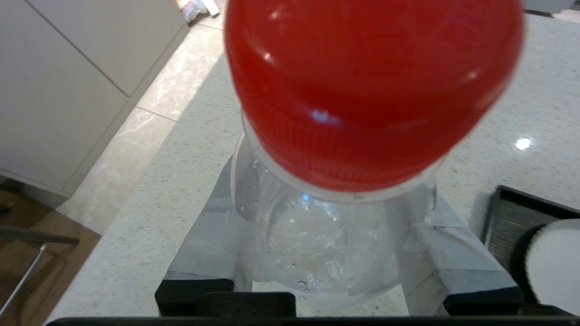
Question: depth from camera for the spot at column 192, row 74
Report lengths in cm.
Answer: The spot at column 192, row 74 sits about 143.0 cm away.

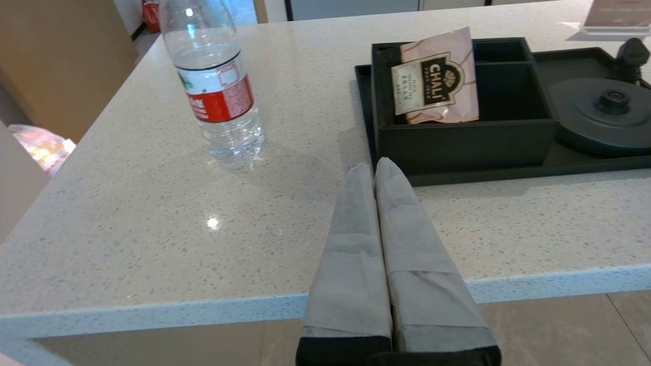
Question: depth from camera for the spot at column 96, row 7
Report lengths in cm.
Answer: The spot at column 96, row 7 sits about 230.4 cm away.

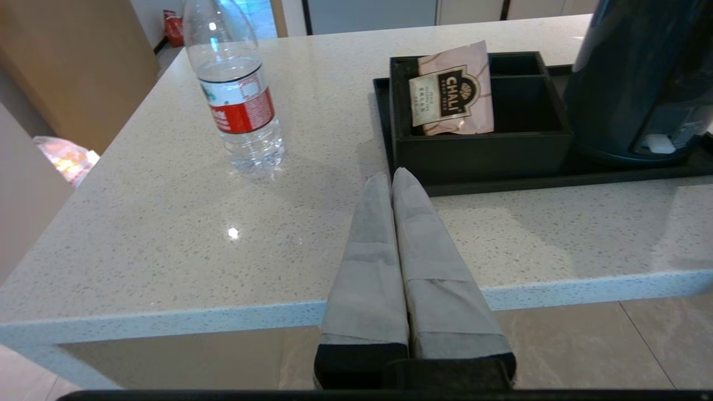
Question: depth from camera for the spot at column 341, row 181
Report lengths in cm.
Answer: The spot at column 341, row 181 sits about 39.6 cm away.

